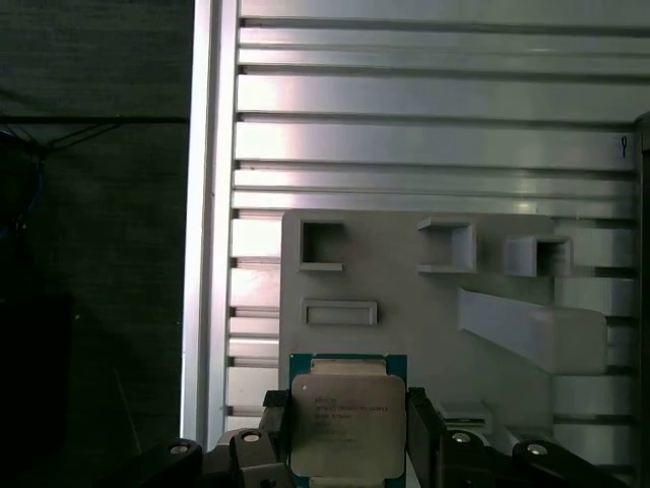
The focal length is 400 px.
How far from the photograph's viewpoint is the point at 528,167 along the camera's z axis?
0.329 metres

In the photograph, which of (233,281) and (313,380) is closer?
(313,380)

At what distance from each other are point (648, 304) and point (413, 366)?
186 millimetres

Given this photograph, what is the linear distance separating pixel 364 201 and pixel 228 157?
0.117 metres

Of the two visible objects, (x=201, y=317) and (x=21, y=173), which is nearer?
(x=201, y=317)

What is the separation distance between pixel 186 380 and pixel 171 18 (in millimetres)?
1251

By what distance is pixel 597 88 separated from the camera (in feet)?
1.083

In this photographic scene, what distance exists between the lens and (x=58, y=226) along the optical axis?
1.189 meters

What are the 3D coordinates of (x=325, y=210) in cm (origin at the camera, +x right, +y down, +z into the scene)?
(0.2, -3.0, 32.6)

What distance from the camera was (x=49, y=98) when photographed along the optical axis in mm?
1215

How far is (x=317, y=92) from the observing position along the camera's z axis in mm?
332

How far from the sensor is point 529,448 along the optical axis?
0.357 ft

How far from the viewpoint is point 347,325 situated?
0.317 metres

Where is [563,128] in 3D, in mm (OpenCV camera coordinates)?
(200, -100, 332)

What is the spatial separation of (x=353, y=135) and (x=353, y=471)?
25.3 cm

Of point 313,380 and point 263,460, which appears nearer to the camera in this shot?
point 263,460

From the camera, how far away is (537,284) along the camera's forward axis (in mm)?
320

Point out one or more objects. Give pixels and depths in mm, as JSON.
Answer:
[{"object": "slanted post", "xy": [529, 331], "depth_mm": 195}, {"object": "cpu", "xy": [349, 427], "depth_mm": 149}, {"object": "shallow rectangular pocket", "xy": [341, 313], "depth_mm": 309}, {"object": "grey plastic fixture", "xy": [426, 305], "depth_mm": 319}, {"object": "slatted aluminium table", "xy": [407, 133], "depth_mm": 330}]
